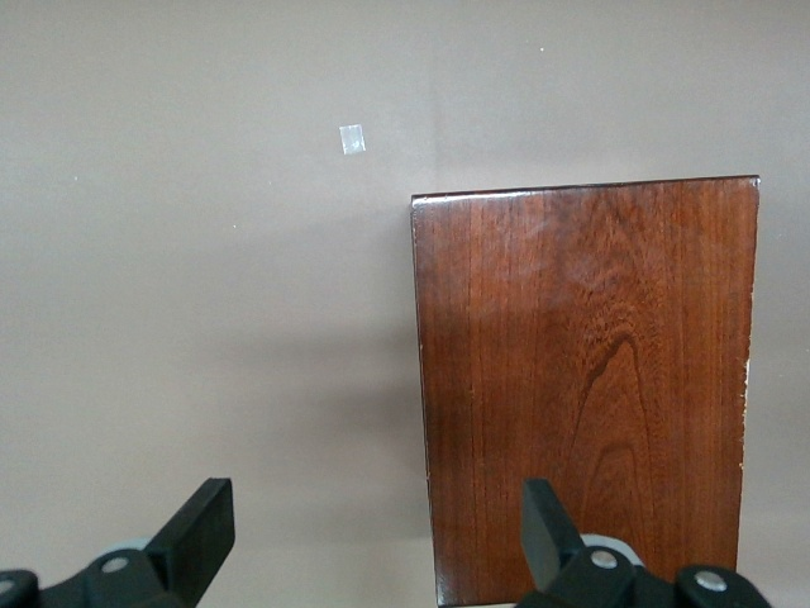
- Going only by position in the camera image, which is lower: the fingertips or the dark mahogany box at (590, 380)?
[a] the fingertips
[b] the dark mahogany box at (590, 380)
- [a] the fingertips
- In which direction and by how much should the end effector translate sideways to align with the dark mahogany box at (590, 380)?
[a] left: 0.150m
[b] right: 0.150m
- [b] right: 0.150m
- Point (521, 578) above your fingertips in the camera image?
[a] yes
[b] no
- [b] no
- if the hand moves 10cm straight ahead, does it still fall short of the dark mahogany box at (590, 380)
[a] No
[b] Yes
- [b] Yes
